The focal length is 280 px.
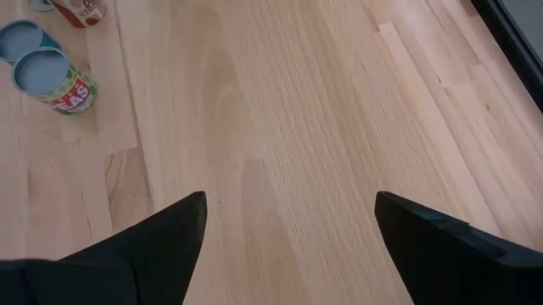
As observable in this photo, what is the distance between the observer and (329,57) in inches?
8.53

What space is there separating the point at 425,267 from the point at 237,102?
160 mm

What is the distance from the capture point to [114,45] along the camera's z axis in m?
0.392

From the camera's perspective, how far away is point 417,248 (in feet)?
0.271

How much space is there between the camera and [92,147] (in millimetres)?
348

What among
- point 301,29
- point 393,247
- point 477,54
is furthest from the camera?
point 477,54

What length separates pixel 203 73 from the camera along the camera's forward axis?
21.1 cm

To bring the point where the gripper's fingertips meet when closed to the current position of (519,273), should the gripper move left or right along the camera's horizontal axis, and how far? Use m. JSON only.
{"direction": "right", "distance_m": 0.038}

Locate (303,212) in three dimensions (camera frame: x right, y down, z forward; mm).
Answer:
(22, 38, 182)

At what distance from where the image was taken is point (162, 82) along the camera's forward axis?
0.209 m

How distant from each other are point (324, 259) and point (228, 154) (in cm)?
9.4

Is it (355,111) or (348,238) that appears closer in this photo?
(348,238)

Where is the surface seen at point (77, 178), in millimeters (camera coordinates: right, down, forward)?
(-237, 29, 337)

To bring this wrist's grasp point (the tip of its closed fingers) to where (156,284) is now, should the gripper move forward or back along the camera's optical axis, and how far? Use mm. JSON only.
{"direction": "back", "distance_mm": 41}

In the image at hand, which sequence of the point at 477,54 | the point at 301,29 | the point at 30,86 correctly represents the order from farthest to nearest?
the point at 477,54, the point at 30,86, the point at 301,29

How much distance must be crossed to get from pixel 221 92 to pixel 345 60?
0.331 ft

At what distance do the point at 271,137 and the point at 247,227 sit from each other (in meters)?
0.064

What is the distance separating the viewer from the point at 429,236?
3.05 inches

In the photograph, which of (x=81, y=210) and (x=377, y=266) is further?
(x=81, y=210)

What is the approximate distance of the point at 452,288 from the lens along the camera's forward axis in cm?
7.0

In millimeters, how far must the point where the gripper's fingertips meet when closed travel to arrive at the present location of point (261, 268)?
84

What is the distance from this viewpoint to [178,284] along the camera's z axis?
0.265 feet

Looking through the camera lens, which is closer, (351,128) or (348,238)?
(348,238)

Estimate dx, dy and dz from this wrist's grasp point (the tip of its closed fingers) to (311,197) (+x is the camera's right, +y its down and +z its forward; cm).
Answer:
(1.8, 1.0, 7.6)

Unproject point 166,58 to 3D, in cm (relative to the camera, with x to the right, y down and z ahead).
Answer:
(-8.0, -7.5, 21.5)

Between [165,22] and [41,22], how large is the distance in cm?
31.9
